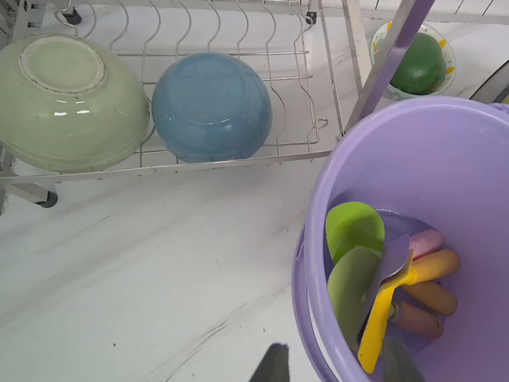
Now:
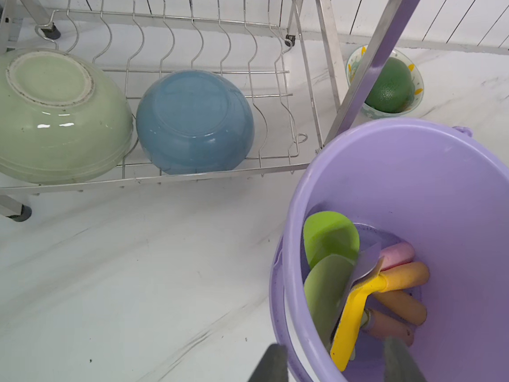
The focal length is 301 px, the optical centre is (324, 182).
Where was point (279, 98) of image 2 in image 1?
[298, 80]
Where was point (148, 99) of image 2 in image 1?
[163, 84]
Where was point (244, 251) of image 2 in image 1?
[262, 241]
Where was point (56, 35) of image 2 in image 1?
[78, 19]
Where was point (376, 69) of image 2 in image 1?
[400, 50]
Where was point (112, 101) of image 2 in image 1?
[126, 87]
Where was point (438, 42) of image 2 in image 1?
[473, 14]
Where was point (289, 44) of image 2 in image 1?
[310, 22]
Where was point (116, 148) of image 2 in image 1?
[132, 136]
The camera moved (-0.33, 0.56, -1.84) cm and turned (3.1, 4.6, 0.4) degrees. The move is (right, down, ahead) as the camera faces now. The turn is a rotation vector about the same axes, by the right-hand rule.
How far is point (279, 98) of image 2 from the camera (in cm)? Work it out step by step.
Same point in image 1: (298, 80)
Lens distortion: small, but non-square pixels can throw off triangulation
Depth: about 42.0 cm
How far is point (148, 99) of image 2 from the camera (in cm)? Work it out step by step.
Same point in image 1: (163, 84)
Lens distortion: small, but non-square pixels can throw off triangulation
Depth: about 28.2 cm
